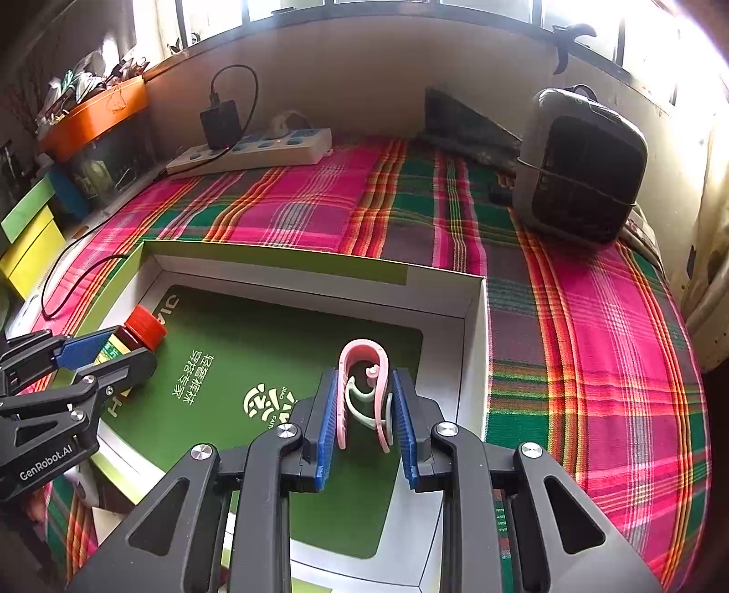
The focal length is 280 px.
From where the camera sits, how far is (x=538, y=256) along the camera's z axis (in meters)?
0.193

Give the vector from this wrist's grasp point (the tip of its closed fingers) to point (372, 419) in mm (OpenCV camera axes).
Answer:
(3, 10, -20)

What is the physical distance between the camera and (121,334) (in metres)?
0.120

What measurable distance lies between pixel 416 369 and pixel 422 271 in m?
0.049

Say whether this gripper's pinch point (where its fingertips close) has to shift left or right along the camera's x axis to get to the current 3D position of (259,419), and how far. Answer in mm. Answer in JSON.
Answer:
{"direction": "left", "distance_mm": 52}

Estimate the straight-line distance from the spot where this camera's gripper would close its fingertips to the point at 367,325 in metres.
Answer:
0.036

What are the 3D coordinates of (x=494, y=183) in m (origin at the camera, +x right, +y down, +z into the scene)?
(0.148, -0.138, 0.269)

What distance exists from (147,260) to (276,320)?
134mm

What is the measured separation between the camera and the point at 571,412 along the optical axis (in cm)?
11.6

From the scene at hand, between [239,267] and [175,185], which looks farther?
[175,185]

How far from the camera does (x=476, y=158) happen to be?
296 millimetres

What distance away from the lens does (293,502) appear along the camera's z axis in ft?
0.327

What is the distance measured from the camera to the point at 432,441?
0.074 metres

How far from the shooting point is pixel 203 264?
6.72 inches

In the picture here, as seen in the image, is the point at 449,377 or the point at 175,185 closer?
the point at 449,377

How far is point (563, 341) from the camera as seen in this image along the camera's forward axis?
5.66 inches

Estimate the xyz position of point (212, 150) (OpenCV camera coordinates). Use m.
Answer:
(-0.218, -0.227, 0.320)

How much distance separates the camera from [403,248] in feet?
0.645

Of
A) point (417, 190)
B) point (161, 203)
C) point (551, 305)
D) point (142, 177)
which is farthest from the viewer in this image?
point (142, 177)

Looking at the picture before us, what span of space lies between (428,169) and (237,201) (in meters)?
0.212

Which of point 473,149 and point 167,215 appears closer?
point 167,215

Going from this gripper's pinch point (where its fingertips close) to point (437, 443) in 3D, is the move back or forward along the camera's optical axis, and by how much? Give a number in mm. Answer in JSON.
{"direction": "back", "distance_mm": 57}

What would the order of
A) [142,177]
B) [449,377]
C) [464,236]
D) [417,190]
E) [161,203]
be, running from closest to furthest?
[449,377] → [464,236] → [417,190] → [161,203] → [142,177]

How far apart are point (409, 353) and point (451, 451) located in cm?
7.7

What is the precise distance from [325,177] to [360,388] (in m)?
0.235

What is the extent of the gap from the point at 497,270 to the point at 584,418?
11.8cm

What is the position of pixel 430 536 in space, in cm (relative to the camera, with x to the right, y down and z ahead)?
(2.9, 9.9, 8.8)
